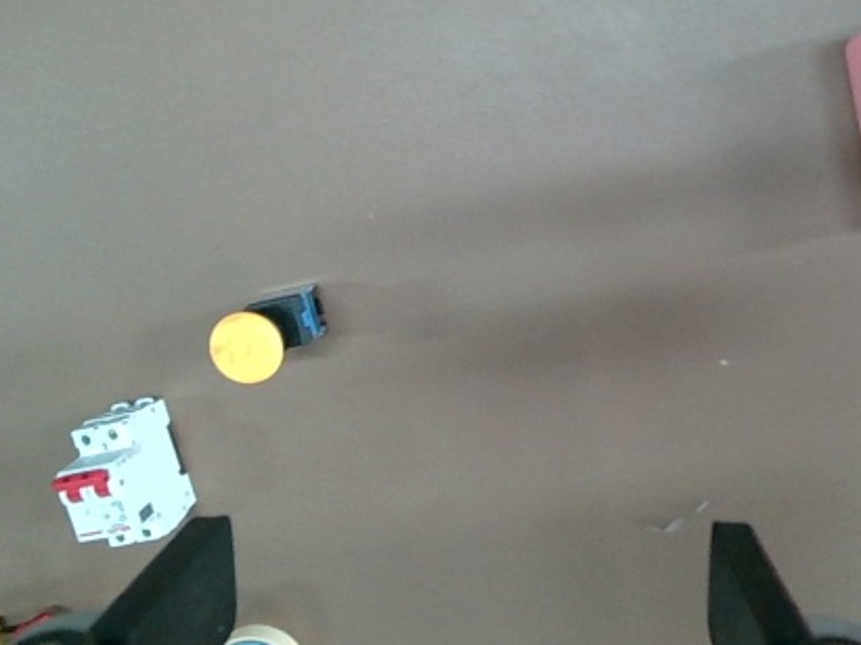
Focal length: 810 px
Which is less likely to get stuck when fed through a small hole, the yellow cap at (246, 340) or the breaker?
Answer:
the yellow cap
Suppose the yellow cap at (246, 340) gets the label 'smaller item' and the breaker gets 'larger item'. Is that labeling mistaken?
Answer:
no
